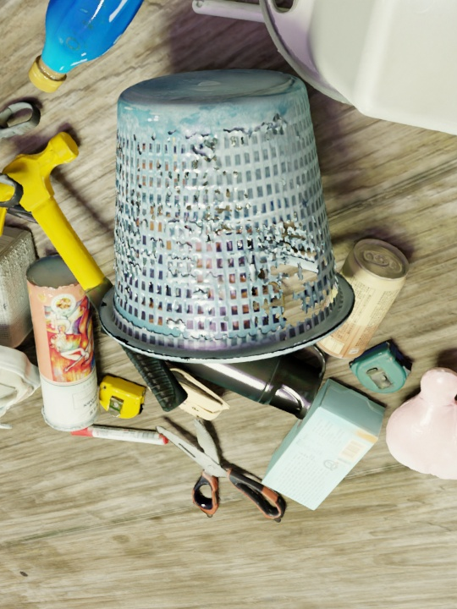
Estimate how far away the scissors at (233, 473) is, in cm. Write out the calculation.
Edges: (157, 427), (283, 516)
Real span across the line of sight ≈ 20.4 cm
Span in the image = √((283 - 157)² + (516 - 427)²) = 154 px
Focal length ≈ 780 px
Depth = focal length · real span / span in the image = 780 · 20.4 / 154 = 103.3 cm
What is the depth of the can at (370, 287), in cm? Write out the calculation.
Edges: (389, 242), (332, 356)
Real span across the line of sight ≈ 12.3 cm
Span in the image = √((389 - 332)² + (356 - 242)²) = 127 px
Depth = focal length · real span / span in the image = 780 · 12.3 / 127 = 75.5 cm
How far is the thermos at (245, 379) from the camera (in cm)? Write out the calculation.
Edges: (129, 359), (325, 362)
Real span across the line of sight ≈ 21.6 cm
Span in the image = √((325 - 129)² + (362 - 359)²) = 196 px
Depth = focal length · real span / span in the image = 780 · 21.6 / 196 = 86.0 cm
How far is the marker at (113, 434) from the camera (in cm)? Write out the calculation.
Edges: (71, 431), (168, 442)
Real span across the line of sight ≈ 13.1 cm
Span in the image = √((168 - 71)² + (442 - 431)²) = 98 px
Depth = focal length · real span / span in the image = 780 · 13.1 / 98 = 104.3 cm
